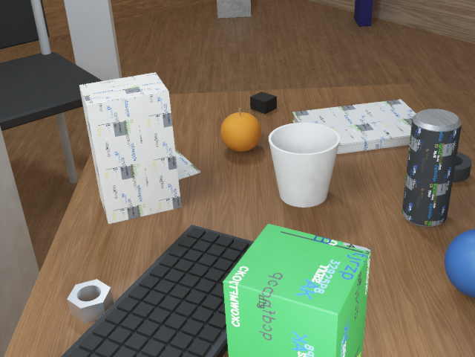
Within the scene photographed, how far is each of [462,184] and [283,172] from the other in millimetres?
247

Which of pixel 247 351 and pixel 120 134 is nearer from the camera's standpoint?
pixel 247 351

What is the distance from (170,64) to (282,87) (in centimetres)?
65.6

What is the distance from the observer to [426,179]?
27.19 inches

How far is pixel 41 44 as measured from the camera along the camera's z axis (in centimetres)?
184.3

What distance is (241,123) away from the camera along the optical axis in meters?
0.88

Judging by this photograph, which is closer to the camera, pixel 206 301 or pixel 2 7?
pixel 206 301

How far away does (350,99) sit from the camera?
3.482 ft

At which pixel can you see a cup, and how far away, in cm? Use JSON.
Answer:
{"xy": [303, 170], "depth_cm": 73.7}

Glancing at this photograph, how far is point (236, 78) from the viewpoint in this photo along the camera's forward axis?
112.97 inches

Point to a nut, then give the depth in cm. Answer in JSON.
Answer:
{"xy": [88, 294], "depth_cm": 63.6}

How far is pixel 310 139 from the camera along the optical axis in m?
0.80

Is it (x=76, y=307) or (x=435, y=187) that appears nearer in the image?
(x=76, y=307)

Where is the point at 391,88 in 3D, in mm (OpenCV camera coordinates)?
(277, -161, 1093)

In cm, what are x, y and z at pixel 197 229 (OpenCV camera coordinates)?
(-4.7, 6.0, 71.5)

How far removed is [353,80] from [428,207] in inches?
84.63

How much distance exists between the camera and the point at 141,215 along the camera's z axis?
77.2cm

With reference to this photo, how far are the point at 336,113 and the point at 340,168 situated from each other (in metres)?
0.15

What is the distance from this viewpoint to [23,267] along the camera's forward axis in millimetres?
1249
